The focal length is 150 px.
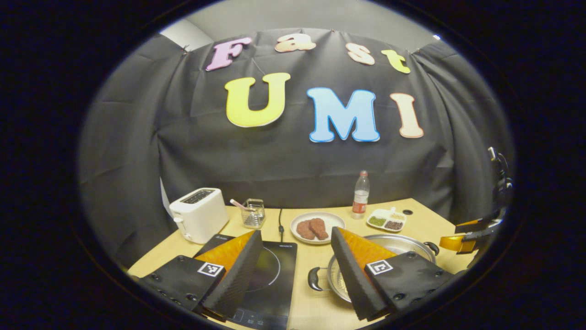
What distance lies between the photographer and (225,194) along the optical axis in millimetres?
760

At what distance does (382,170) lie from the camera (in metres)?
0.69

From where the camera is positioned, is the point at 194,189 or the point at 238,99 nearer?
the point at 238,99

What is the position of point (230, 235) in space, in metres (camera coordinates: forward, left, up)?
(0.495, 0.250, -0.310)

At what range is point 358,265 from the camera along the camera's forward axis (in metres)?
0.07

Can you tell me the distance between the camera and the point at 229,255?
8.8cm

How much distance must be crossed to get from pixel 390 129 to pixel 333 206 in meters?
0.58

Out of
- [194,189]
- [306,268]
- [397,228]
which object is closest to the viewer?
[306,268]

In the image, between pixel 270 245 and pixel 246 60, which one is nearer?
pixel 270 245

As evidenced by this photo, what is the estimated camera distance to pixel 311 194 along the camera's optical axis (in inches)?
29.57

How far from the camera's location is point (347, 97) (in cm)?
65.7

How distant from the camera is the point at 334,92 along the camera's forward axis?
0.65 meters

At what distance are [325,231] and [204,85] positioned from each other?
1.08m

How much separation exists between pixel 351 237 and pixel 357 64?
0.98m

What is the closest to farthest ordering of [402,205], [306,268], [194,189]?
[306,268], [402,205], [194,189]

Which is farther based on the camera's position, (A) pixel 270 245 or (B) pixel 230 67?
(B) pixel 230 67

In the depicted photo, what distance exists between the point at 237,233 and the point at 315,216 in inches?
13.71

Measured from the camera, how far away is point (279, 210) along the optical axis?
0.73 meters

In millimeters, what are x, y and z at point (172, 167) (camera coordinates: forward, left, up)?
(701, 767, 5)

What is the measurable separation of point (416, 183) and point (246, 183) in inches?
40.87

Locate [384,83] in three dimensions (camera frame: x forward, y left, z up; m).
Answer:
(0.619, -0.560, 0.588)

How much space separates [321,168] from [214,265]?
2.274ft

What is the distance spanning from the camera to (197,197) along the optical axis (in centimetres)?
47.0
